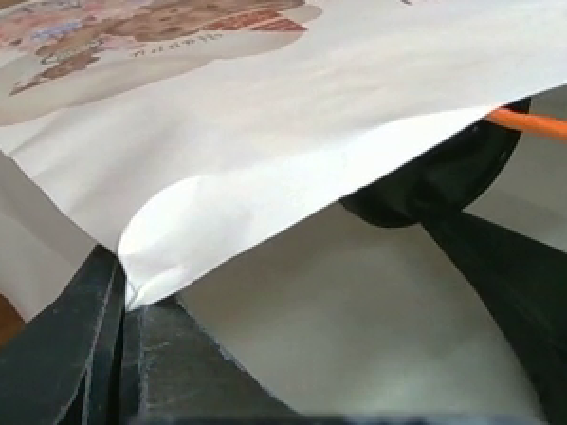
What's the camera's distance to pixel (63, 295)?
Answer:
109 millimetres.
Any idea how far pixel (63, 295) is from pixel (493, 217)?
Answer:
203 millimetres.
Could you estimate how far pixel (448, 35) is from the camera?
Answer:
174 millimetres.
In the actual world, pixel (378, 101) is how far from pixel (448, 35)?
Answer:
37 millimetres.
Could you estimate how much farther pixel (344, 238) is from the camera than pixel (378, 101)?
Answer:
161 millimetres.
